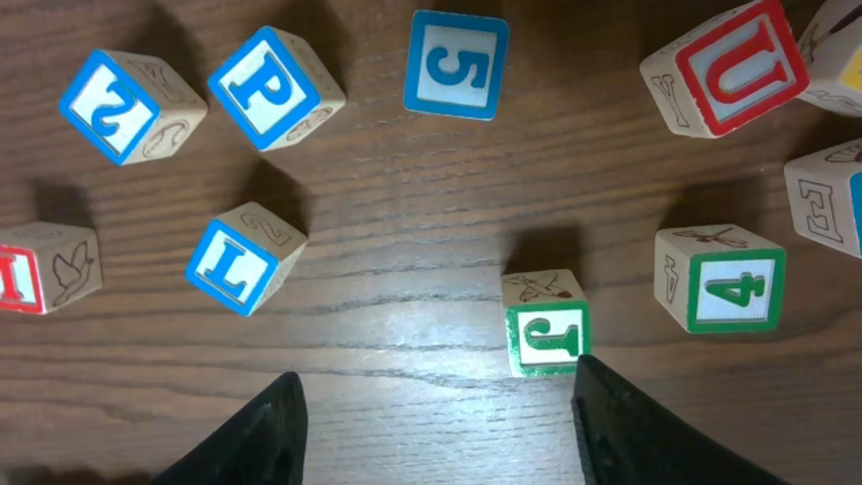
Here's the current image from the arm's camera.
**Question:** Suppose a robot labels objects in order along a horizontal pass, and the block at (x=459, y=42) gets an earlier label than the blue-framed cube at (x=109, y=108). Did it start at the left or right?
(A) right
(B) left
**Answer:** (A) right

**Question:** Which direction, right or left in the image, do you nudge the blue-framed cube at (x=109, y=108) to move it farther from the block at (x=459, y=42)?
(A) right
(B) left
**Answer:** (B) left

